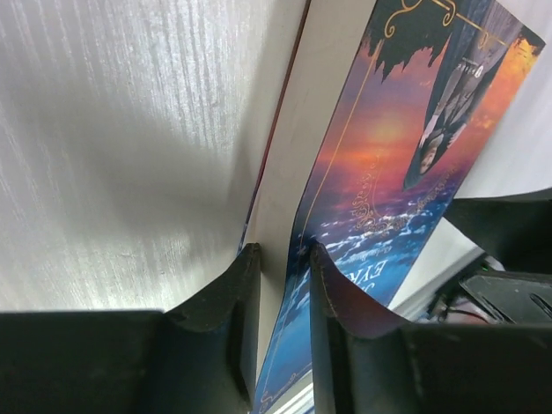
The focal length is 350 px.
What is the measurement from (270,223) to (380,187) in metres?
0.06

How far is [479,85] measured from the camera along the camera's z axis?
0.16 meters

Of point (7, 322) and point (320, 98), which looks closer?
point (7, 322)

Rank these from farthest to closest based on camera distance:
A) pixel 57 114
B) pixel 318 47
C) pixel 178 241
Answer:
pixel 178 241 → pixel 318 47 → pixel 57 114

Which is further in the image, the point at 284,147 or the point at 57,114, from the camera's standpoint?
the point at 284,147

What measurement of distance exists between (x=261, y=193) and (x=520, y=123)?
0.956 ft

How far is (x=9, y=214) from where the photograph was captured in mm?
87

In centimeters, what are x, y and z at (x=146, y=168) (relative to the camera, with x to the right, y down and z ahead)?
(-3.9, -1.1, 10.4)

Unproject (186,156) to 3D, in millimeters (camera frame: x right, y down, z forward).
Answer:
(-28, -16, 110)

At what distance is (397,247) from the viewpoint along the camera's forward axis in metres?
0.21

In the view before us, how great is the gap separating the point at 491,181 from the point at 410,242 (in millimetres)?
205

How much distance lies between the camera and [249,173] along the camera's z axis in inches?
5.15

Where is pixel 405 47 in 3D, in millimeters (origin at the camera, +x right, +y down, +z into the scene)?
(44, -54, 114)

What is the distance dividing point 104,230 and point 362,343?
9.0 cm

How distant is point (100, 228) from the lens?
4.14 inches

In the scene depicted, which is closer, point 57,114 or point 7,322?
point 7,322

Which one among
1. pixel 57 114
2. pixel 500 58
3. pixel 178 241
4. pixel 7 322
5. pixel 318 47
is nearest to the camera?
pixel 7 322

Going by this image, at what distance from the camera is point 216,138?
113mm

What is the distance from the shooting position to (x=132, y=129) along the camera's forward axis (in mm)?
94

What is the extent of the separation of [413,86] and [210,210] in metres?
0.09

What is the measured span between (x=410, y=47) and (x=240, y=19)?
59 millimetres

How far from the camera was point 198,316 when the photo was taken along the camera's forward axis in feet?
0.24

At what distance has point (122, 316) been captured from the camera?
1.36 inches
